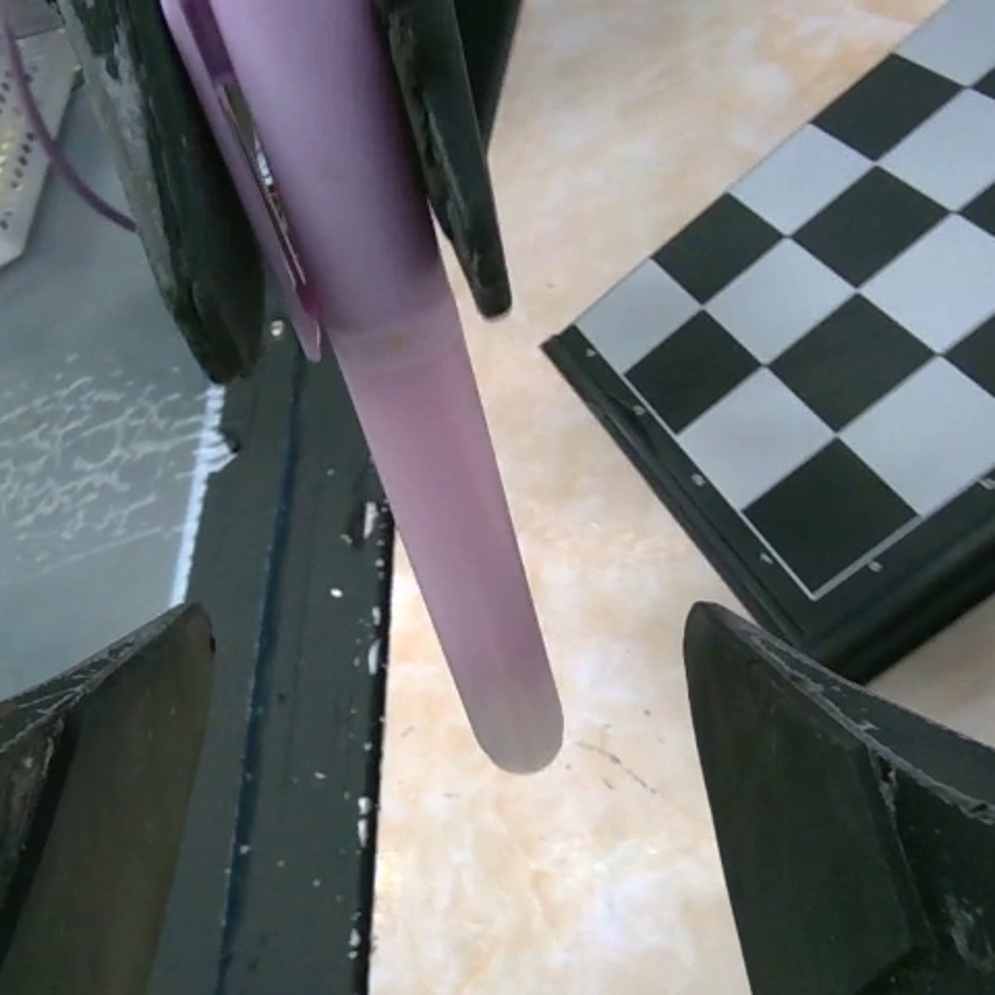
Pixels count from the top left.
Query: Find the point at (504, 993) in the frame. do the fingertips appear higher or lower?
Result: higher
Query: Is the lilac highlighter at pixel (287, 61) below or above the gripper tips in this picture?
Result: above
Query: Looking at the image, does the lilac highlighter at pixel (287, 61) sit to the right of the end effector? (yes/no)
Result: no
